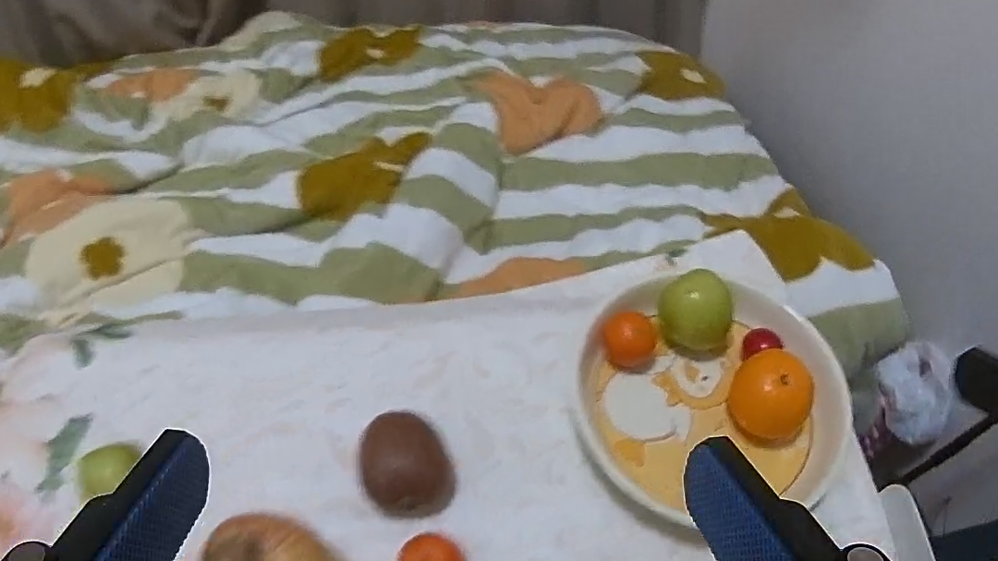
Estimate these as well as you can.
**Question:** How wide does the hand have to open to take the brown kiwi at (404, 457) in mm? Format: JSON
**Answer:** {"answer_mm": 51}

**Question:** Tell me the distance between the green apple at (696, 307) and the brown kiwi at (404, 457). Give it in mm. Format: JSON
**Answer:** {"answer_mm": 213}

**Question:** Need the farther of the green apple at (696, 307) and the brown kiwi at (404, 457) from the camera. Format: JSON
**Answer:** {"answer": "green apple"}

